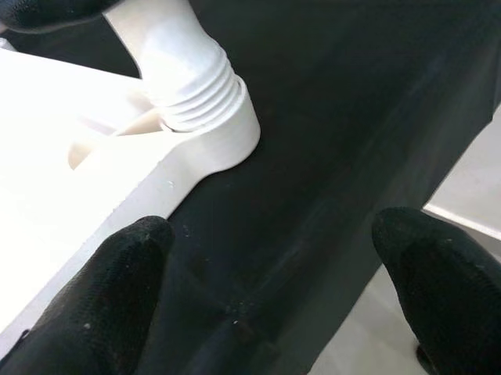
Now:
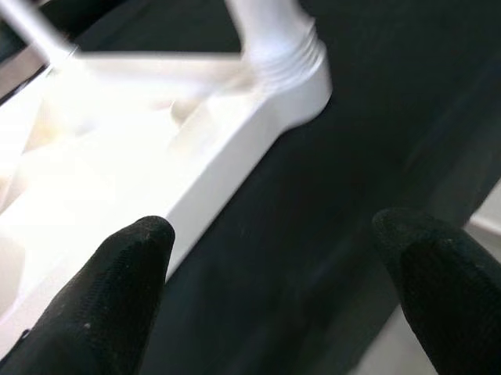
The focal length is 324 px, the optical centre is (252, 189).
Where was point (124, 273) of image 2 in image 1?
on the gripper
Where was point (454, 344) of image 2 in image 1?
on the gripper
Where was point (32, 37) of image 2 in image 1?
out of view
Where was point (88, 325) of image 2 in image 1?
on the gripper
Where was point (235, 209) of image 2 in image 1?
hidden
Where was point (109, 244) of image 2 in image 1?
on the gripper
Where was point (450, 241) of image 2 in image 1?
on the gripper
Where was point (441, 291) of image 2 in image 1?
on the gripper
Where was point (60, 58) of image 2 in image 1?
out of view
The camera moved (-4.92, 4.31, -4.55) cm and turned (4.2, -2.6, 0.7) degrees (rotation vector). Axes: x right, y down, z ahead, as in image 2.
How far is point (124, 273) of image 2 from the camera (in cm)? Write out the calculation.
Same point in image 1: it moves with the camera, so can't triangulate
Depth ≈ 7.0 cm
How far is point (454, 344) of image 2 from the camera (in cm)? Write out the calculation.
Same point in image 1: it moves with the camera, so can't triangulate
Depth ≈ 6.8 cm
